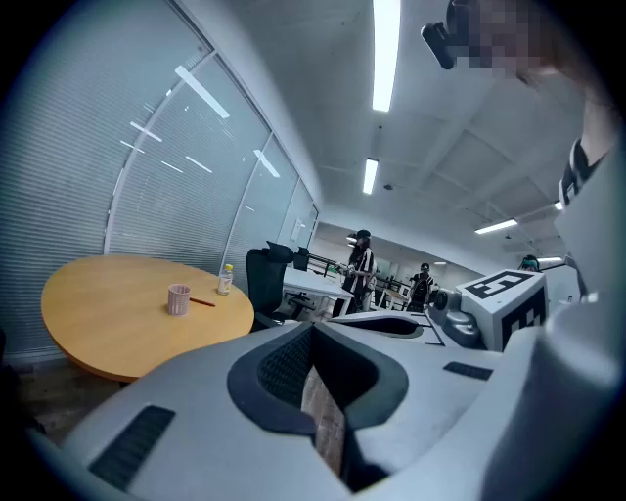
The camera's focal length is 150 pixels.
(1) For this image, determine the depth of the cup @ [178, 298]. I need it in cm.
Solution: Roughly 40.2 centimeters.
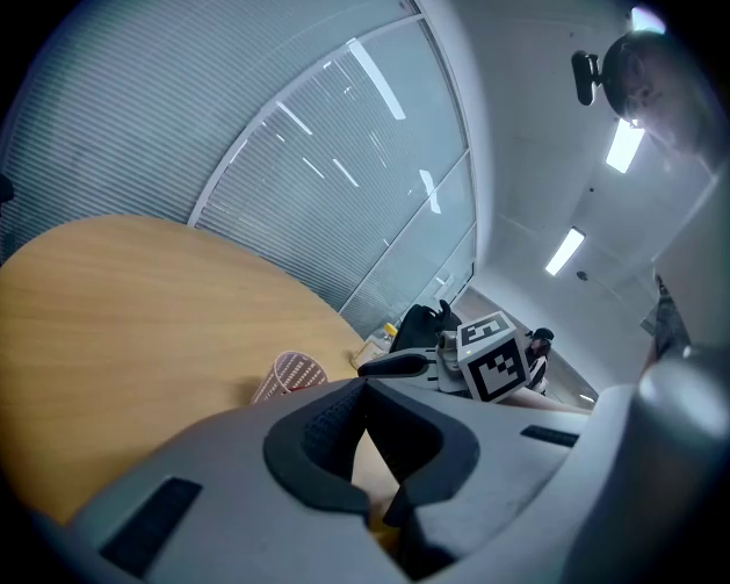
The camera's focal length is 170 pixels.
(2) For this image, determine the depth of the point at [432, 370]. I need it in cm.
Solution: Roughly 19.0 centimeters.
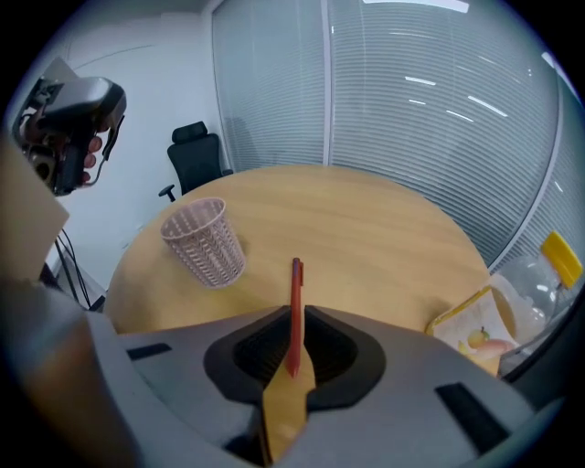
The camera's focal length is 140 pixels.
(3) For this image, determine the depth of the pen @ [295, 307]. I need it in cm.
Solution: Roughly 15.2 centimeters.
